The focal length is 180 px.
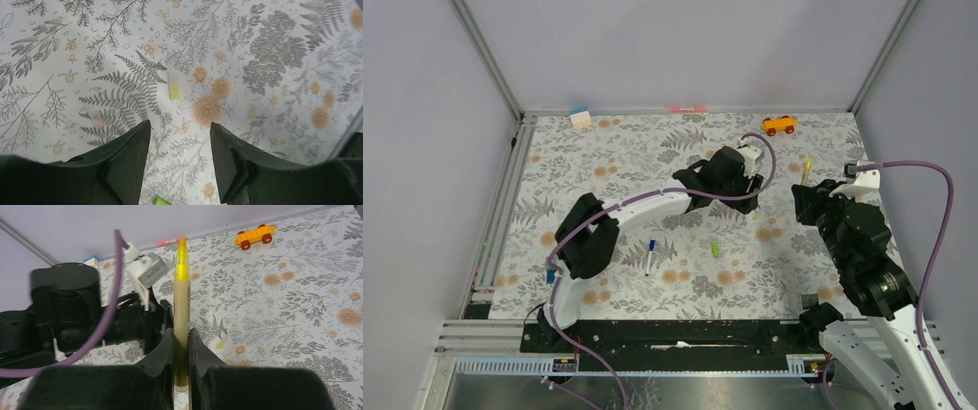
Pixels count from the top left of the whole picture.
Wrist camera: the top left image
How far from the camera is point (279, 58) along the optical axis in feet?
1.017

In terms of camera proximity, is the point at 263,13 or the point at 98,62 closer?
the point at 98,62

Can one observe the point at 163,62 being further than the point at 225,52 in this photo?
No

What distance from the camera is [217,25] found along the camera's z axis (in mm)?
281

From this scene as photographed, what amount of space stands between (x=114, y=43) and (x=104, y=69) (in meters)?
0.038

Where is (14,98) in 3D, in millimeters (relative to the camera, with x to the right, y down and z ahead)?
(-196, -7, 212)

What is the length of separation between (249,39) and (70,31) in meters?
0.257

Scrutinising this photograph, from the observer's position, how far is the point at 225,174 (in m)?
0.098

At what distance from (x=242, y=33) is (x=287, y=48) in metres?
0.090

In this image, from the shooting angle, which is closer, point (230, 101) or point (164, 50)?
point (164, 50)

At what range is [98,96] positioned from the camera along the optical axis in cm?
23.6

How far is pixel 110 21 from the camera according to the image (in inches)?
9.51

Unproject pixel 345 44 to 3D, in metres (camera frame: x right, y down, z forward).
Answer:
(0.314, -0.116, 0.350)

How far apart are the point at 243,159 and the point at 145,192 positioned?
0.214 m

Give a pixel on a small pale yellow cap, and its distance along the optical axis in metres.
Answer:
[173, 89], 0.262 metres

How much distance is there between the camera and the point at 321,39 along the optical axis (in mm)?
335

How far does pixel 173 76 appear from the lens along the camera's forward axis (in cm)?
26.2

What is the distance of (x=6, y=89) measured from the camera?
211 millimetres
